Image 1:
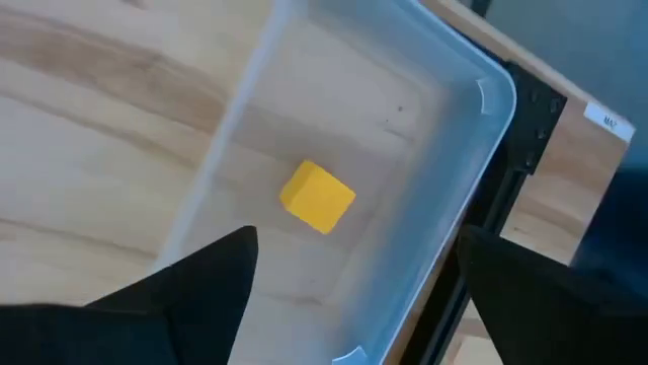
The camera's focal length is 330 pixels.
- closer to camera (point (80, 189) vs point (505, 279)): Point (505, 279).
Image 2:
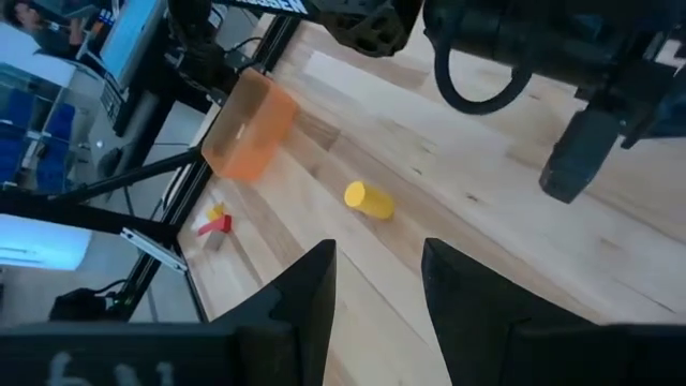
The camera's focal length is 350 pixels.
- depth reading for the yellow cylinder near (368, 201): 38.3cm.
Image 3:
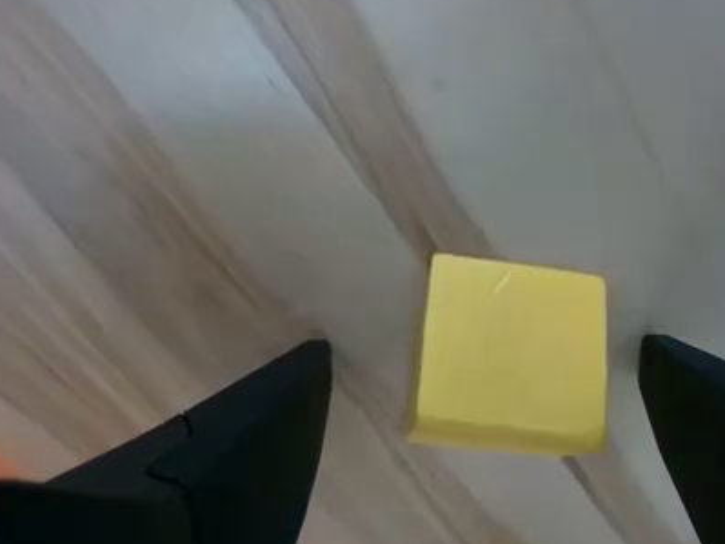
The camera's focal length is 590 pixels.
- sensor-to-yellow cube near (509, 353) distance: 10.1cm.
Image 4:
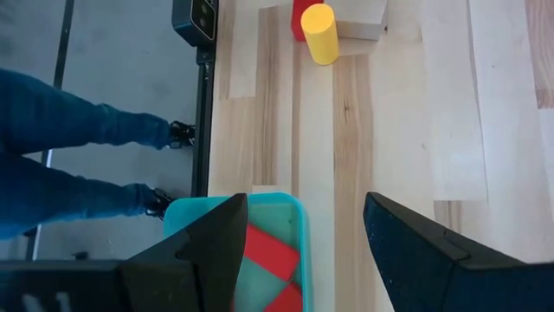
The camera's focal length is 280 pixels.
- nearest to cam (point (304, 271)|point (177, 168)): Point (304, 271).
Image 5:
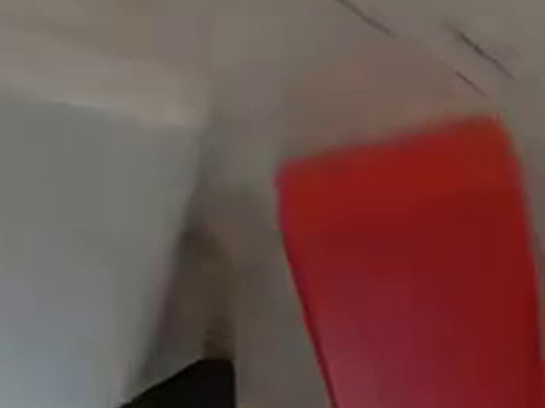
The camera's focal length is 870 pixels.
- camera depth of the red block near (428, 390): 9.4cm.
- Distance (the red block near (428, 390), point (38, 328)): 4.2cm.
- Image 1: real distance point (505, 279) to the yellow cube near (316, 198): 11.5cm.
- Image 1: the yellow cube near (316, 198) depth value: 18.3cm.
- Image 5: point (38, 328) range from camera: 9.4cm.
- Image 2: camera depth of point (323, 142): 54.3cm.
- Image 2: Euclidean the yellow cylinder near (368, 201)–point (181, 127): 87.3cm.
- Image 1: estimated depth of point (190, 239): 19.8cm.
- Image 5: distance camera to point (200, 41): 9.2cm.
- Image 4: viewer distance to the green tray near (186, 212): 25.7cm.
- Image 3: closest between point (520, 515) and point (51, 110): Point (51, 110).
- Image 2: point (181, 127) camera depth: 104.7cm.
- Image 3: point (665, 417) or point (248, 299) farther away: Point (248, 299).
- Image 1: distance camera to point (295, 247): 22.1cm.
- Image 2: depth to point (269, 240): 56.0cm.
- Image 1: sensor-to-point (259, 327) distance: 22.6cm.
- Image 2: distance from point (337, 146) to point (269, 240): 18.7cm.
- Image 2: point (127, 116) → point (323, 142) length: 86.0cm.
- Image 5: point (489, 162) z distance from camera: 8.6cm.
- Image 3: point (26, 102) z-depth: 10.0cm.
